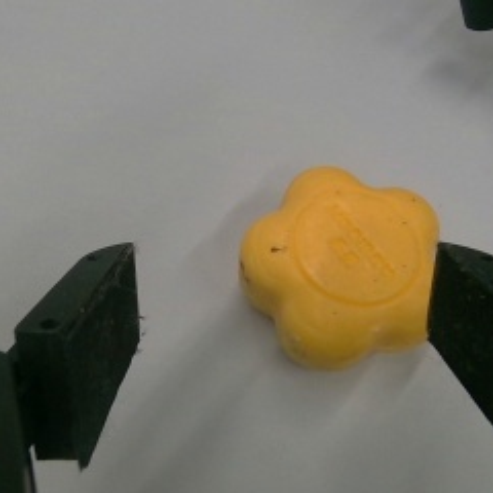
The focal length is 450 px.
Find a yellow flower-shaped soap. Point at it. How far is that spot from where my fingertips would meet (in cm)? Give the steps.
Where the fingertips would meet: pixel (276, 272), depth: about 11.2 cm
Yellow flower-shaped soap: pixel (337, 253), depth: about 12.7 cm
Ahead = object depth - fingertip depth = 12.7 - 11.2 = 1.5 cm
Right of the fingertips: about 1.9 cm
Down from the fingertips: about -0.4 cm
Straight-line distance = sqrt(ahead^2 + right^2 + down^2) = sqrt(1.5^2 + 1.9^2 + (-0.4)^2) = 2.5 cm
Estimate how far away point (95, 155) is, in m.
0.184
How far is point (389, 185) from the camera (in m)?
0.181
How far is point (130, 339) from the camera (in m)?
0.092
